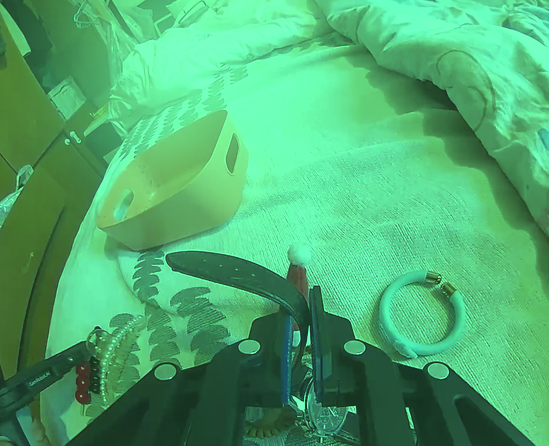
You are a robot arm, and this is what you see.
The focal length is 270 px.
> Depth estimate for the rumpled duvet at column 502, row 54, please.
168 millimeters.
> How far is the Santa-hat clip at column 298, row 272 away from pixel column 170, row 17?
1411 millimeters.
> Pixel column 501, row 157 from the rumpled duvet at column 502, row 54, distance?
127 millimeters.
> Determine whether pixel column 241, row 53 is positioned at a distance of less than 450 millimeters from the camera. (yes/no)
No.
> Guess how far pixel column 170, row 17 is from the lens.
972 millimeters.
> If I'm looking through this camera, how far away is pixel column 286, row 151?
322 millimeters.
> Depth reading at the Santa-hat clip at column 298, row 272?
158 millimeters.
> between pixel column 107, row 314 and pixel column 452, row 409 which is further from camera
Pixel column 107, row 314.
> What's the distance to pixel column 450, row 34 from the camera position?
224 millimeters.
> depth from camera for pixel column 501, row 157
175 millimeters.
